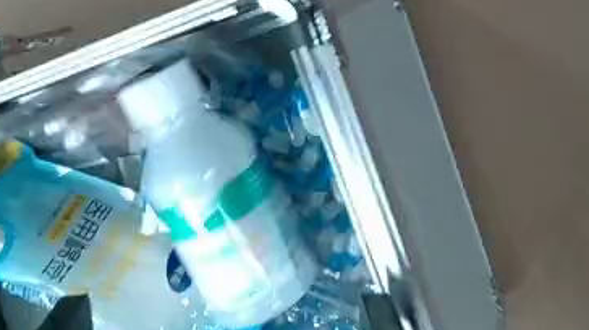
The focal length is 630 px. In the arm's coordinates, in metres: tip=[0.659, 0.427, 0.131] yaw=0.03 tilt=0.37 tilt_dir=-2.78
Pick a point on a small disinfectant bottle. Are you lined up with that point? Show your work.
Small disinfectant bottle: at (214, 212)
Where the gripper would land: (319, 191)
Gap right in the picture: about -0.029 m
Gap up in the picture: about 0.000 m
Picture right, in the arm's axes = (cos(yaw), sin(yaw)) = (cos(0.03), sin(0.03)) = (1.000, 0.030)
Picture up, in the arm's axes = (-sin(yaw), cos(yaw)) = (-0.030, 1.000)
Move = gap right * picture right + gap up * picture up = -0.029 * (1.000, 0.030) + 0.000 * (-0.030, 1.000) = (-0.029, -0.001) m
Target = tip + move = (0.659, 0.427) + (-0.029, -0.001) = (0.630, 0.426) m
Distance to move = sqrt((-0.029)^2 + (-0.001)^2) = 0.029 m
Lined up (within 0.02 m)? 0.029 >= 0.02, so no
